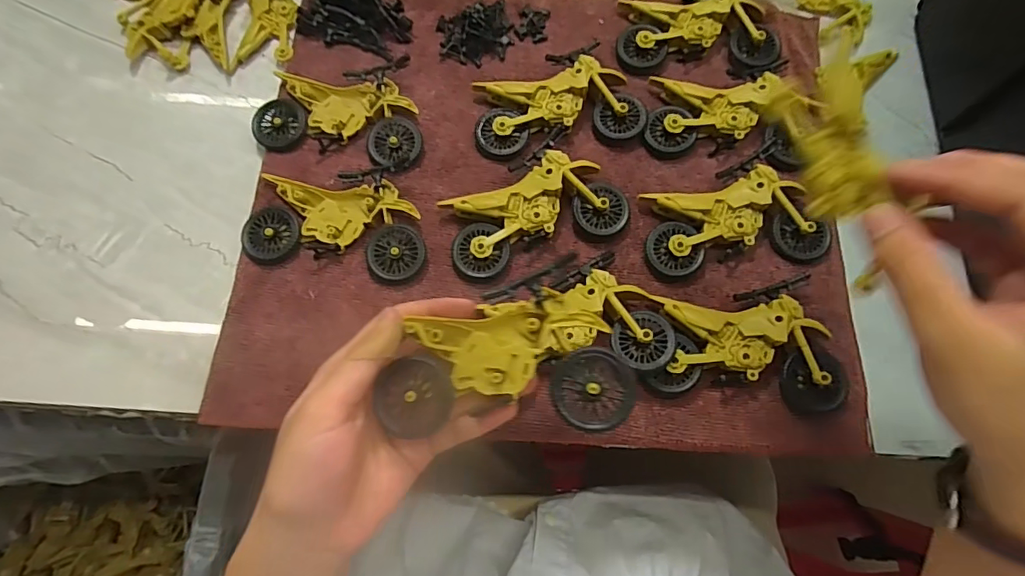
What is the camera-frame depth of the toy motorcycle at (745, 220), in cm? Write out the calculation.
Edges: (645, 252), (831, 231)
Actual span across the line of sight: about 12.1 cm
Span in the image = sqrt((831 - 645)^2 + (252 - 231)^2) = 187 px
Focal length: about 490 px
Depth = focal length * actual span / span in the image = 490 * 12.1 / 187 = 31.7 cm
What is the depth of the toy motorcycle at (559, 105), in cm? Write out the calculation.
Edges: (474, 134), (645, 108)
Actual span across the line of sight: about 12.1 cm
Span in the image = sqrt((645 - 474)^2 + (134 - 108)^2) = 173 px
Depth = focal length * actual span / span in the image = 490 * 12.1 / 173 = 34.3 cm
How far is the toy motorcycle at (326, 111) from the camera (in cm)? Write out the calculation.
Edges: (259, 108), (418, 116)
Actual span across the line of sight: about 11.2 cm
Span in the image = sqrt((418 - 259)^2 + (116 - 108)^2) = 159 px
Depth = focal length * actual span / span in the image = 490 * 11.2 / 159 = 34.5 cm
